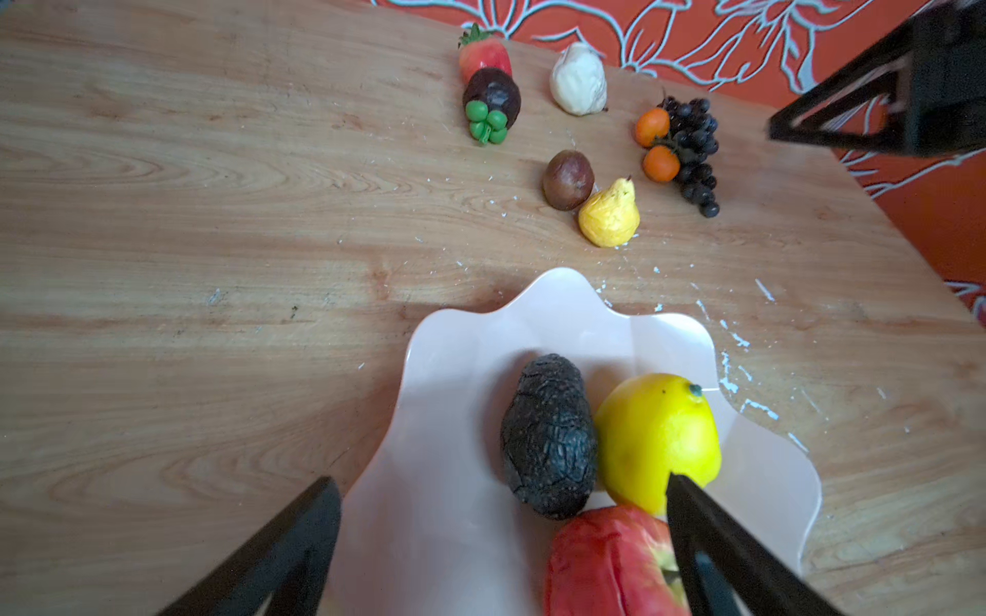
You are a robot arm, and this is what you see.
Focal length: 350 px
> Is the pixel column number of the lemon at (655,424) higher than that of the image's centre column?
yes
> Compared with the yellow pear at (607,214), does the lemon at (655,424) need the focus ring turned more toward infinity?
no
